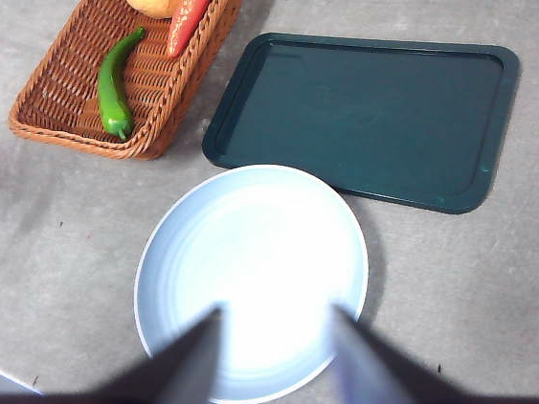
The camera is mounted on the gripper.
<question>How much length does the dark green tray at pixel <366, 114> have, in meters?</question>
<answer>0.270 metres</answer>
<question>What's the spatial distance between the blue plate at pixel <251, 277> and the brown wicker basket at pixel <54, 96>, in meters?</question>
<answer>0.314 metres</answer>
<question>In the actual world, the dark green tray at pixel <366, 114> is how far from the green pepper at pixel <111, 90>, in meters?</question>
<answer>0.265 metres</answer>
<question>Say the depth of the blue plate at pixel <251, 277>. Measure in meters.</question>
<answer>0.372 metres</answer>
